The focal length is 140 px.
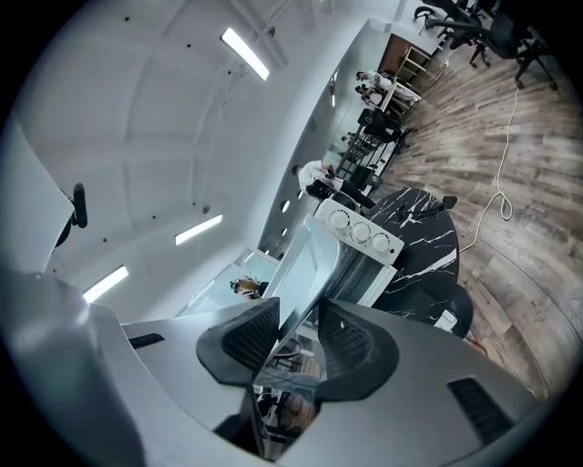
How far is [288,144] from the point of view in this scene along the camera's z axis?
298.8 cm

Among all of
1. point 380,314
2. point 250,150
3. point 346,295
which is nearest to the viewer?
point 380,314

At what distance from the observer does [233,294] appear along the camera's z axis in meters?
2.894

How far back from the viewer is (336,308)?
0.083m

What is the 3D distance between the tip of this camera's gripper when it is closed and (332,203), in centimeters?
26.3

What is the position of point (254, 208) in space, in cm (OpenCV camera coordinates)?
(-128.5, -74.1, 397.5)

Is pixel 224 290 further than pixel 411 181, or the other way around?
pixel 224 290

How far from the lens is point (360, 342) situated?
6.0cm

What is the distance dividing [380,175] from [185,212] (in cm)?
460.6

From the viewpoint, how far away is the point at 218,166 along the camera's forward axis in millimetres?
2845

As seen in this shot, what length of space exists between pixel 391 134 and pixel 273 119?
256.5 cm

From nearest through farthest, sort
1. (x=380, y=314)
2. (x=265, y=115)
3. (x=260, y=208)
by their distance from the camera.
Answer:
(x=380, y=314) → (x=265, y=115) → (x=260, y=208)

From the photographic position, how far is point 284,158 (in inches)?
124.61

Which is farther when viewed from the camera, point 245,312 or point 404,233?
point 404,233

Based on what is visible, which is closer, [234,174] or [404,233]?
[404,233]

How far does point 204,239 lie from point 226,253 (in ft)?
2.669

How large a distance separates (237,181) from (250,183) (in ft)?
1.254

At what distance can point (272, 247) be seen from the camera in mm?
4992

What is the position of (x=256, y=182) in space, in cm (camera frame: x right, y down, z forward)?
(-113.5, -138.9, 358.6)

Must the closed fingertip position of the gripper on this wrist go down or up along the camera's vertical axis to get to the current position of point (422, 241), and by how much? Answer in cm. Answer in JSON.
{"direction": "up", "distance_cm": 3.3}

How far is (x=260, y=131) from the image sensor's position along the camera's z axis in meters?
2.852

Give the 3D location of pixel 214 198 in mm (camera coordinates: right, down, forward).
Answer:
(-2220, -931, 3296)

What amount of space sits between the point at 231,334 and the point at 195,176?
3.644 m

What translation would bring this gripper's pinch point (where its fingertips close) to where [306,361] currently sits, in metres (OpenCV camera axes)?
(0.137, 1.827, 1.471)

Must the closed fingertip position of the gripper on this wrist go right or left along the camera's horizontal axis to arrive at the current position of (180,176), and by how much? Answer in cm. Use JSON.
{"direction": "left", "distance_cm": 241.2}

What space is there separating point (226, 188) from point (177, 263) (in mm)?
2330

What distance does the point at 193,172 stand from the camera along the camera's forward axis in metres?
2.475
